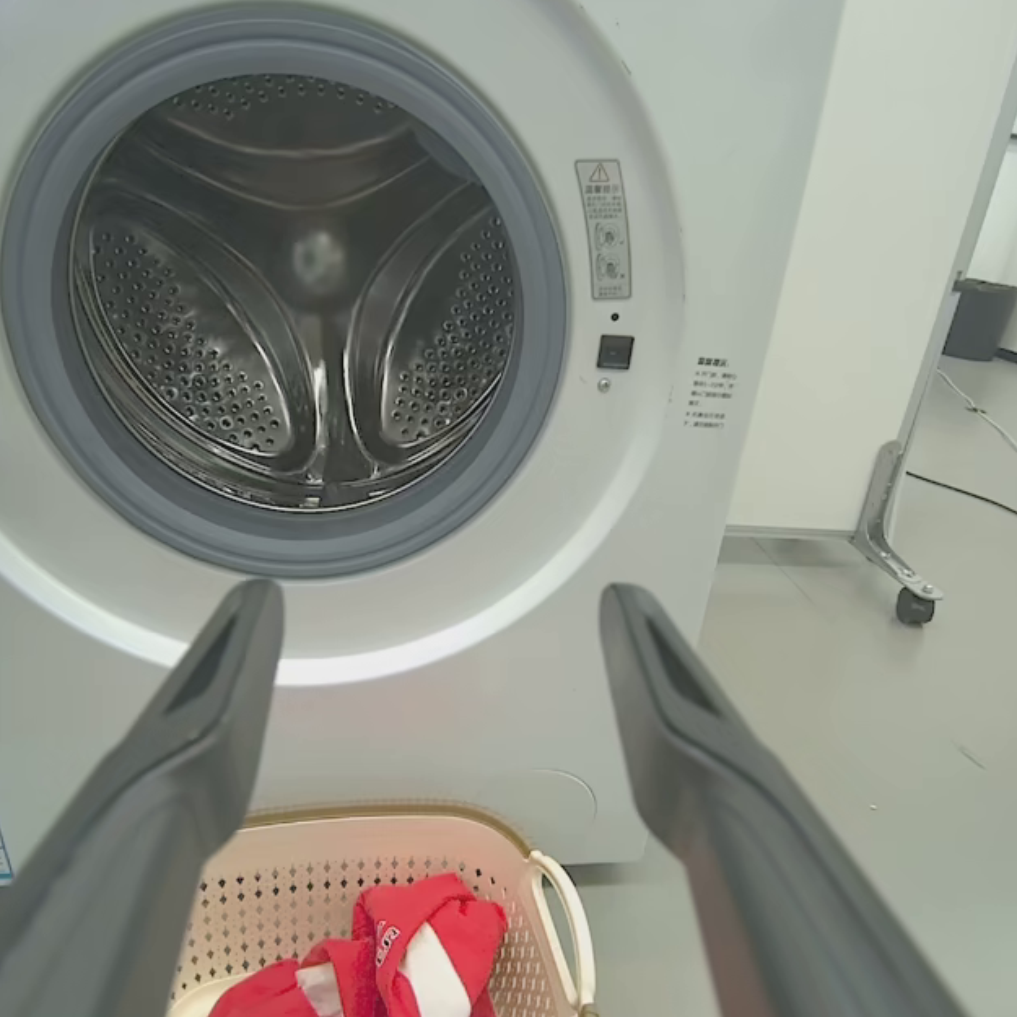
<question>If someone slid the basket at (292, 869) over to the grey rubber seal, would it travel up or down in the frame?</question>
<answer>up</answer>
<question>Which way sideways should the white washing machine at (204, 349) move so that it sits halfway across the photo horizontally?</question>
<answer>right</answer>
<question>Would a 20 cm gap between the fingers be wide enough for the grey rubber seal?</question>
<answer>nope</answer>
<question>in the photo, does the basket at (292, 869) have to go down or up to get to the white washing machine at (204, 349)?</question>
<answer>up</answer>
